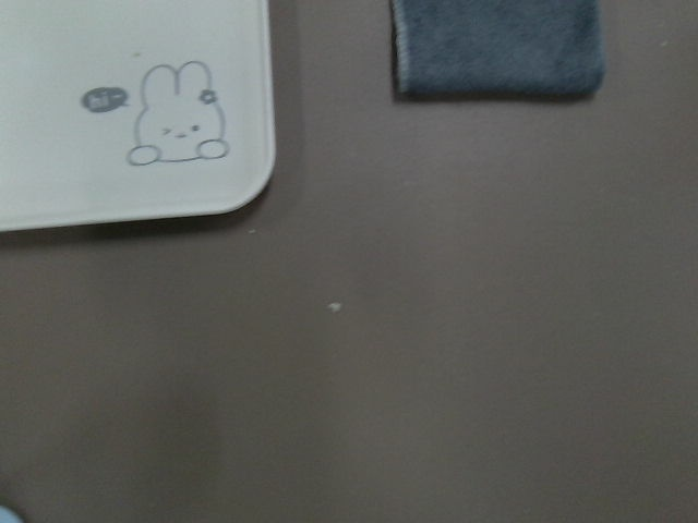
Question: depth of the point at column 557, row 397
Give it in m. No need to be exact.
Answer: 0.28

Question: What's the z-distance of the point at column 648, row 87 from the camera, in m? No need to be exact.
Answer: 0.30

Question: Estimate depth: the point at column 213, row 141. Give it in m. No need to be exact.
Answer: 0.30

